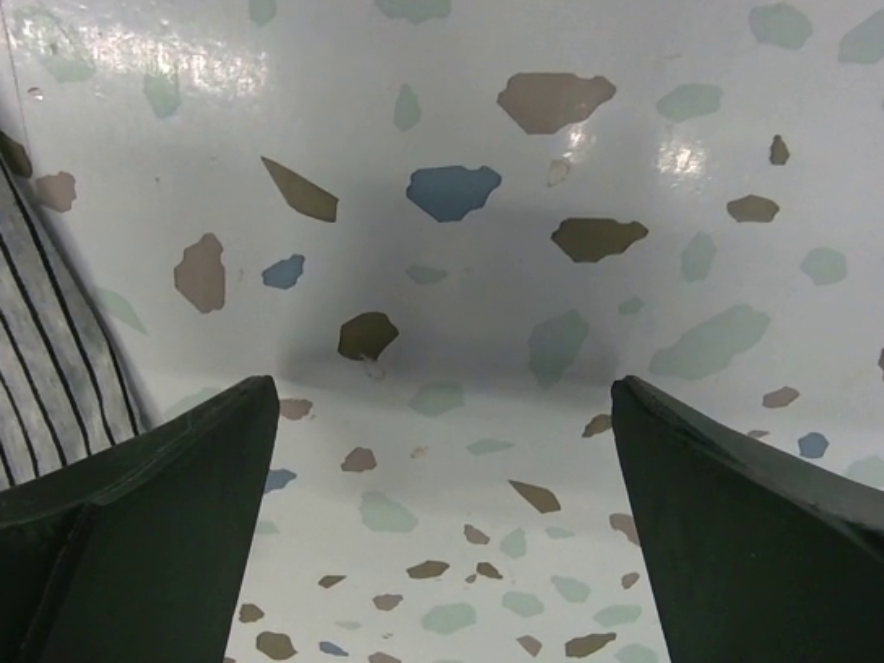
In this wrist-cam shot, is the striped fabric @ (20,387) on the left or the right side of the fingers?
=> Left.
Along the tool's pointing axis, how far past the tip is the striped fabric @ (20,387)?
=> 0.8 cm.
